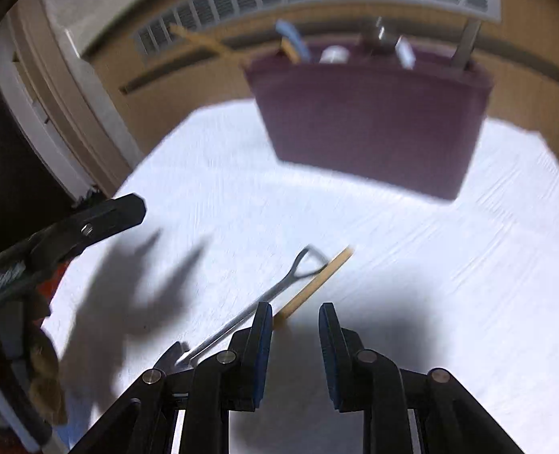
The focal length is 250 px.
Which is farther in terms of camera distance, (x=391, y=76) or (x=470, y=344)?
(x=391, y=76)

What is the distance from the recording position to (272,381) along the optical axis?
11.8 cm

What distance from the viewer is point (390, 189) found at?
18.3cm

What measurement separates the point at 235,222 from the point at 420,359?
6.55 inches

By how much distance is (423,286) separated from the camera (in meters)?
0.13

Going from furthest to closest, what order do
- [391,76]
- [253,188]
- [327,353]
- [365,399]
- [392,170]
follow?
[253,188] > [392,170] > [391,76] > [327,353] > [365,399]

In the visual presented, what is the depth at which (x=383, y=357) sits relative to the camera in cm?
7.0

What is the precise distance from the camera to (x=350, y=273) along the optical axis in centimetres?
14.8

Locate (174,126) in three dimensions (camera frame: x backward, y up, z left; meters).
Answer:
(-0.504, 0.236, 0.245)

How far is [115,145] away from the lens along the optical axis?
53.3 centimetres

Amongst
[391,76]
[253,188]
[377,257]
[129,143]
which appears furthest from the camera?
[129,143]

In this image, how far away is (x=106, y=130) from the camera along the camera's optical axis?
49.7 centimetres

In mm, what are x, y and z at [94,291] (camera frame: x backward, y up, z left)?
(-201, -62, 197)

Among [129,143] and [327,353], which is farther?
[129,143]

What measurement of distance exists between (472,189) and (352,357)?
0.18 meters

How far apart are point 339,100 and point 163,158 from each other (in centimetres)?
27.5

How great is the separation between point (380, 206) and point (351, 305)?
0.08 m

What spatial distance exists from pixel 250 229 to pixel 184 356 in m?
0.11

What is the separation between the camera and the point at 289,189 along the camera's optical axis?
0.688 feet

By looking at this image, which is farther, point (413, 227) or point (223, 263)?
point (223, 263)

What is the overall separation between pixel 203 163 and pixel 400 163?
21.5 centimetres

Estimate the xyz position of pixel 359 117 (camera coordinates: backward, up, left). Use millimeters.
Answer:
(-154, 78, -54)

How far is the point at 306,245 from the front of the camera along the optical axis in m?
0.17
